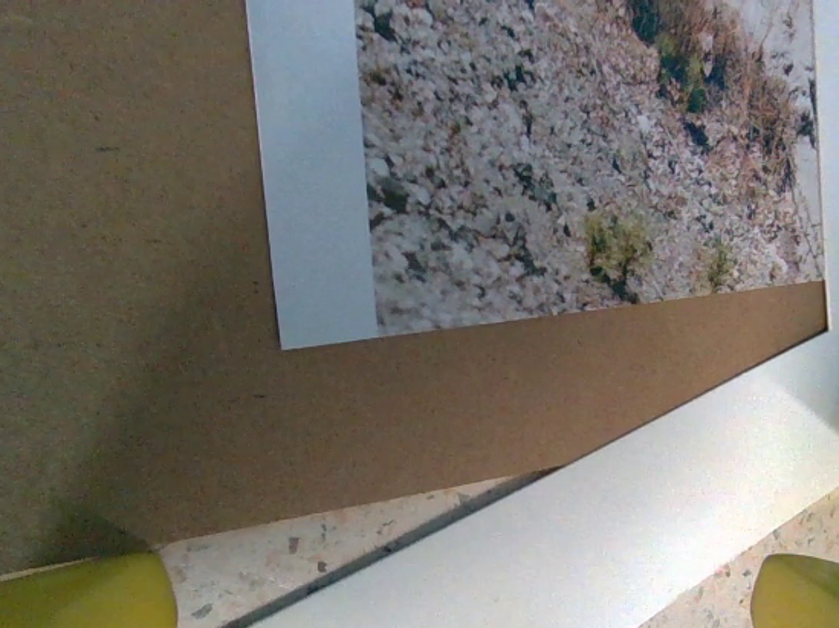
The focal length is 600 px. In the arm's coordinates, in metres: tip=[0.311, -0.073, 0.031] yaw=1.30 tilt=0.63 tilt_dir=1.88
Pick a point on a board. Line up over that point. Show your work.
Board: pixel (113, 229)
Spot straight below the gripper: (398, 536)
Error right in the picture ~ -0.043 m
Error up in the picture ~ 0.054 m
Picture right, in the arm's axes = (cos(yaw), sin(yaw)) = (cos(1.30), sin(1.30)) = (0.267, 0.964)
Picture up, in the arm's axes = (-sin(yaw), cos(yaw)) = (-0.964, 0.267)
Move = error right * picture right + error up * picture up = -0.043 * (0.267, 0.964) + 0.054 * (-0.964, 0.267) = (-0.064, -0.027) m
Target = tip + move = (0.311, -0.073) + (-0.064, -0.027) = (0.247, -0.100) m
Length of the move = sqrt((-0.064)**2 + (-0.027)**2) = 0.069 m
Lined up already (within 0.02 m)? 0.069 >= 0.02, so no
